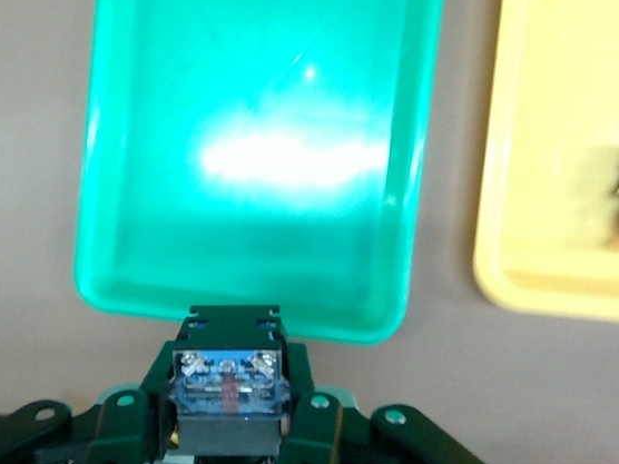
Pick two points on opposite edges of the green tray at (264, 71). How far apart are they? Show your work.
True size ≈ 24.8 cm
Edges: (88, 117), (422, 144)
Size in the image = √((422 - 88)² + (144 - 117)²) = 335 px
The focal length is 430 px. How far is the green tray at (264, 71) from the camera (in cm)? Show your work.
Distance = focal length × true size / size in the image = 430 × 24.8 / 335 = 31.8 cm
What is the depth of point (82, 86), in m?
0.348
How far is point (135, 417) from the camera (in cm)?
10.9
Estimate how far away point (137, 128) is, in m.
0.346
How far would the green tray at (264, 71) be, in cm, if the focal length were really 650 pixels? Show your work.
Distance = focal length × true size / size in the image = 650 × 24.8 / 335 = 48.1 cm
